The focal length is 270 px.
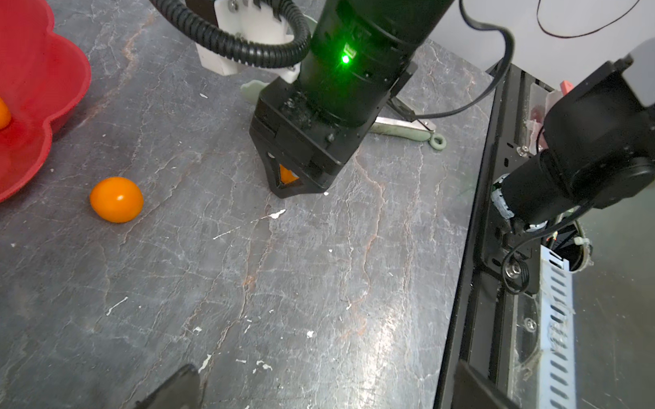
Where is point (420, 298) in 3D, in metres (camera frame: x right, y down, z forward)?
(0.087, 0.083, 0.251)

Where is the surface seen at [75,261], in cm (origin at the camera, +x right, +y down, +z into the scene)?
(-18.5, 4.0, 19.7)

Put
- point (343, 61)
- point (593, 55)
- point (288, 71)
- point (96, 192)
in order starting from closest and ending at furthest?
point (343, 61)
point (288, 71)
point (96, 192)
point (593, 55)

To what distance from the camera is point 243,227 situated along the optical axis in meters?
0.24

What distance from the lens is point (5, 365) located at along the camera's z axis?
0.16 metres

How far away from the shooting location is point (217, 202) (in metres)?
0.25

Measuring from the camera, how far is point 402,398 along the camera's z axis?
0.683 feet

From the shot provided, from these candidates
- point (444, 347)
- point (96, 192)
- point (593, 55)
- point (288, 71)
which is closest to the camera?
point (288, 71)

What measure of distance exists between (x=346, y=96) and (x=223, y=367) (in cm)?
19.1

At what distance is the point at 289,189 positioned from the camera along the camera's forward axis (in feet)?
0.79

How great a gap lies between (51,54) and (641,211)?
28.17 inches

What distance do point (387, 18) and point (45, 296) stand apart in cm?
26.7

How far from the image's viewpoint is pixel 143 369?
7.00 inches

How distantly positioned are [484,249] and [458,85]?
0.26 meters

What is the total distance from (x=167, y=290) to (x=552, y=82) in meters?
0.65

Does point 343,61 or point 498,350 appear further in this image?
point 498,350

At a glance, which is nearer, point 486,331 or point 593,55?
point 486,331

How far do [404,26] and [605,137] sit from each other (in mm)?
202

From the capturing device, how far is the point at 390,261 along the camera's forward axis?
0.26 m

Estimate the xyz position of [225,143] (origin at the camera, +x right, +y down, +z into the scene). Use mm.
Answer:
(-102, -56, 276)

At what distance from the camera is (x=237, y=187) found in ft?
0.84

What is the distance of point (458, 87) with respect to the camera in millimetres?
428

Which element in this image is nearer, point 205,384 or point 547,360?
point 205,384
